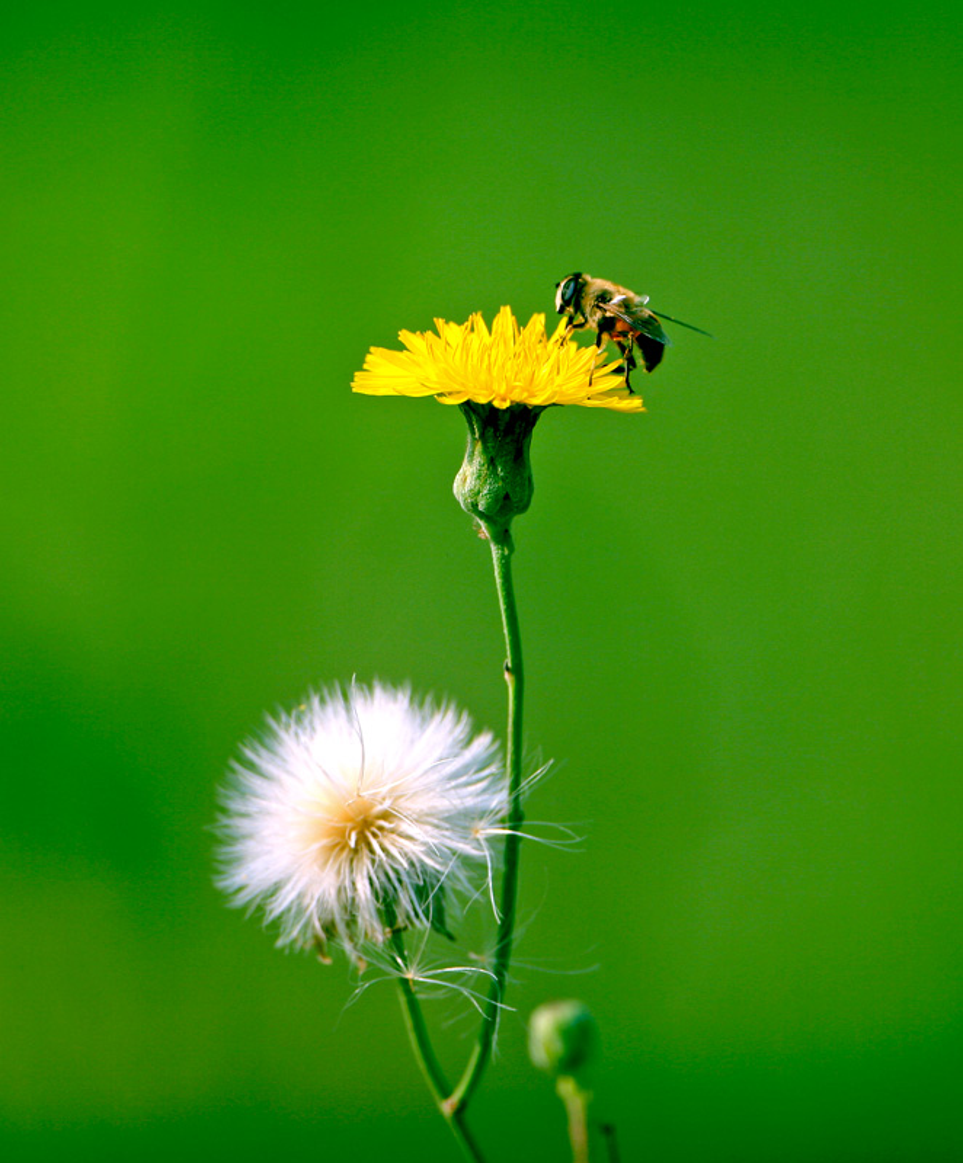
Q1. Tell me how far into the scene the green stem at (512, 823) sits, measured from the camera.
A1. About 0.154 m

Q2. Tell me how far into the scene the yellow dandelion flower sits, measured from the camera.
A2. About 0.158 m

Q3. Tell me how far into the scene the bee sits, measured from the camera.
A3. About 0.186 m

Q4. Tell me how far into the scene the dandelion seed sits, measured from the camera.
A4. About 0.169 m

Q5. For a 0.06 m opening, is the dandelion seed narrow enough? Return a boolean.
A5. True

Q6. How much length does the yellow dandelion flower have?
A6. About 0.027 m

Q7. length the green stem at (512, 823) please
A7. About 0.056 m

